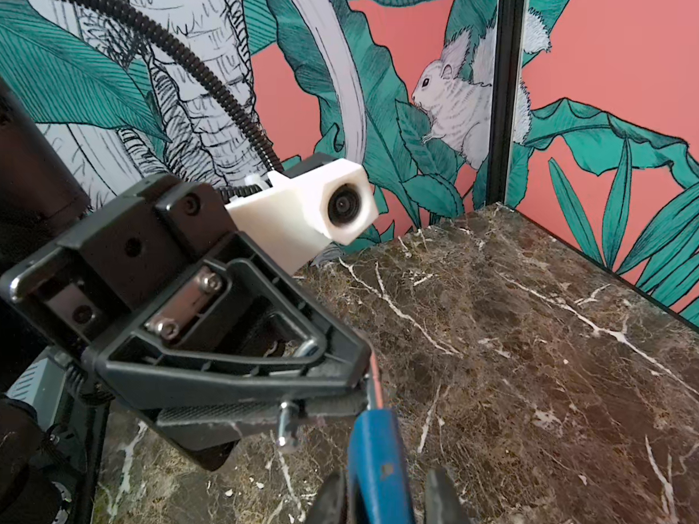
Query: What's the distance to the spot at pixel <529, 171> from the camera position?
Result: ~69.9 centimeters
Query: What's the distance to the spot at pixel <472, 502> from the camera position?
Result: ~34.5 centimeters
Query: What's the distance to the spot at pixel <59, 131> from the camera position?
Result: ~52.1 centimeters
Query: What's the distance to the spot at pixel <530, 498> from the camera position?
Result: ~33.8 centimeters
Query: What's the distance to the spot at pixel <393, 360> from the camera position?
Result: ~49.0 centimeters
